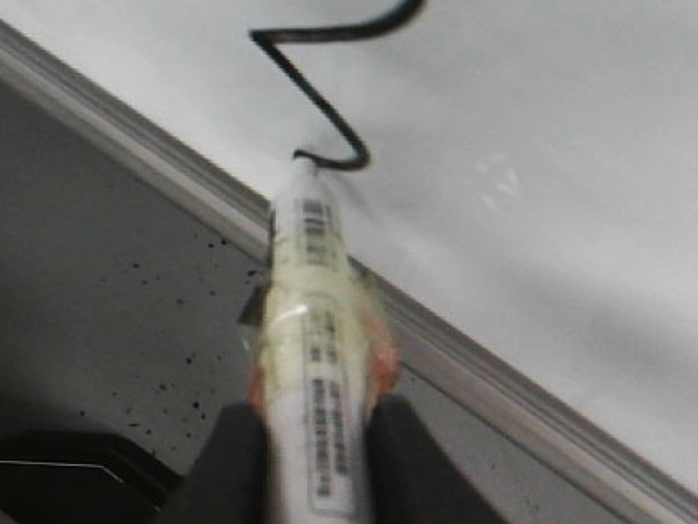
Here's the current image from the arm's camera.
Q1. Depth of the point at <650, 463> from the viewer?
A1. 190 mm

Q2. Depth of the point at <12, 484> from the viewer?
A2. 963 mm

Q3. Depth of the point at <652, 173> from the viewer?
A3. 141 mm

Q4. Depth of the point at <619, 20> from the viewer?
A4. 127 mm

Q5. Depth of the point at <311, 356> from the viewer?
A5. 118 mm

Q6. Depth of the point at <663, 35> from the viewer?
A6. 125 mm

